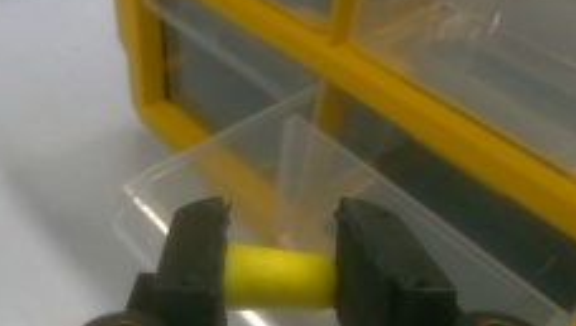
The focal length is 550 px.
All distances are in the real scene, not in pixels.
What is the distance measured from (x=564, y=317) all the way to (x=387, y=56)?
100 mm

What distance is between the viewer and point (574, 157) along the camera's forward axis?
0.549ft

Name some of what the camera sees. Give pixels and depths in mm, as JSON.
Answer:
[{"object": "short yellow cylinder", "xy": [276, 279], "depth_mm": 86}]

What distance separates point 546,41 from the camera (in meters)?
0.163

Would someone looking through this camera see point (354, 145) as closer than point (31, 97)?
Yes

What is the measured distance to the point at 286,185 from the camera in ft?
0.758

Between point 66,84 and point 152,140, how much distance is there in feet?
0.279

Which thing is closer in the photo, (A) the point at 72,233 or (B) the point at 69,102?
(A) the point at 72,233

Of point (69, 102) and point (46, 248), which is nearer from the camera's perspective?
point (46, 248)

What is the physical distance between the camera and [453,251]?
0.179 metres

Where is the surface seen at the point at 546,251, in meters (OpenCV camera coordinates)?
(0.083, 0.029, 0.185)

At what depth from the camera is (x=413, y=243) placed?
0.087 m

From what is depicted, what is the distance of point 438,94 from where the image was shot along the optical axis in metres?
0.192

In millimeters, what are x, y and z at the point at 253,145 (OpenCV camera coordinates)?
(-13, -6, 207)

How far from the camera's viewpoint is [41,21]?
1.394ft

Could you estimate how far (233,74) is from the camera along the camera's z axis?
10.42 inches

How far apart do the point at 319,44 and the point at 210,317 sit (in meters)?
0.158

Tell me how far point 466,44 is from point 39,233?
0.222m
